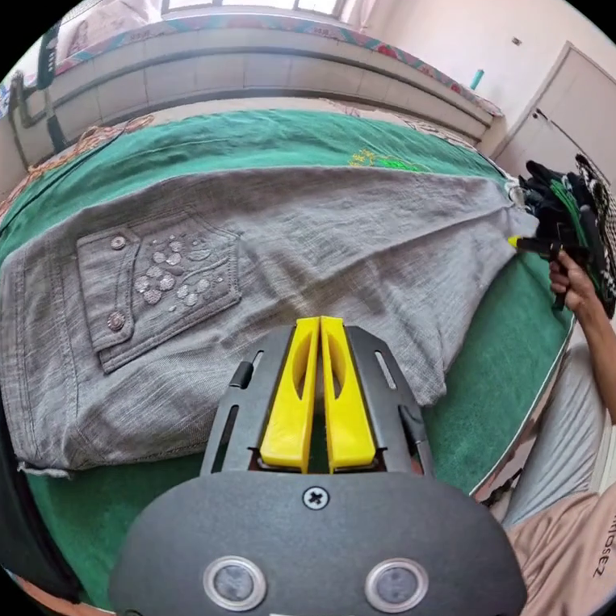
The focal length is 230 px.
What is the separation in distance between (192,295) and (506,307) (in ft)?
1.716

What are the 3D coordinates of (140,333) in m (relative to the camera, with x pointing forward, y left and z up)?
(0.192, 0.169, -0.022)

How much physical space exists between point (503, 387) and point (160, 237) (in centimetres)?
52.8

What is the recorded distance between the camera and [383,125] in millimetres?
603

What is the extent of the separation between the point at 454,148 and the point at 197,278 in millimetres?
1089

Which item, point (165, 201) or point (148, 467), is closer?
point (148, 467)

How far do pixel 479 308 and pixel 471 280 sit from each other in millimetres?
70

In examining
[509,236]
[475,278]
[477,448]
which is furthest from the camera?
[509,236]

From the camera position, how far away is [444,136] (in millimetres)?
872

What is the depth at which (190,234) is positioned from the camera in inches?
10.10

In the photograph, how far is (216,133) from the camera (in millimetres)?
409

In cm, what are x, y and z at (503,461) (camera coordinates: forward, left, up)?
(20.0, -27.8, -21.5)

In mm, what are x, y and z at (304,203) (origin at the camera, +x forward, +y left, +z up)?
(311, 6, 151)

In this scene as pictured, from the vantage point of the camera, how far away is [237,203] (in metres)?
0.281

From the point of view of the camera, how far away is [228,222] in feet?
0.903

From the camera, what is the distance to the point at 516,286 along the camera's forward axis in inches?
14.93

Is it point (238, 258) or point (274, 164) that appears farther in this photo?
point (274, 164)

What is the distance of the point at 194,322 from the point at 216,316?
24 millimetres

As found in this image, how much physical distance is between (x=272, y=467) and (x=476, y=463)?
308 mm

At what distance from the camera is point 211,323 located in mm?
214

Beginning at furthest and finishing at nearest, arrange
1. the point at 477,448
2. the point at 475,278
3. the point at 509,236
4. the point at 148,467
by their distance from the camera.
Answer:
the point at 509,236 → the point at 475,278 → the point at 477,448 → the point at 148,467

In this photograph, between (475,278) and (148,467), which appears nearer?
(148,467)

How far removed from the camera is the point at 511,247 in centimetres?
41.9
